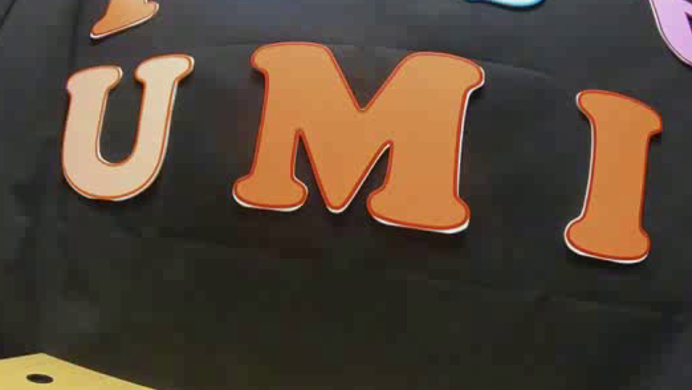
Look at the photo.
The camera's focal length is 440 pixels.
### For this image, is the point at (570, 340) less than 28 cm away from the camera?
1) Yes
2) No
2

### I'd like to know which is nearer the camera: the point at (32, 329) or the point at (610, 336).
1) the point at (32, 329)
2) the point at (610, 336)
2

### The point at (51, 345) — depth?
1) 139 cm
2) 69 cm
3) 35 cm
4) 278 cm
2

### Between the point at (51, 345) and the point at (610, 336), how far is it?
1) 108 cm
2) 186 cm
1

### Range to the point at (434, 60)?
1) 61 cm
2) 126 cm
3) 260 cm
1

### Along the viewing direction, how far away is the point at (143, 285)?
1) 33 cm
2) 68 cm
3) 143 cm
2

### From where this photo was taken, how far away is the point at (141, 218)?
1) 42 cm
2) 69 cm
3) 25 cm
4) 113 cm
2

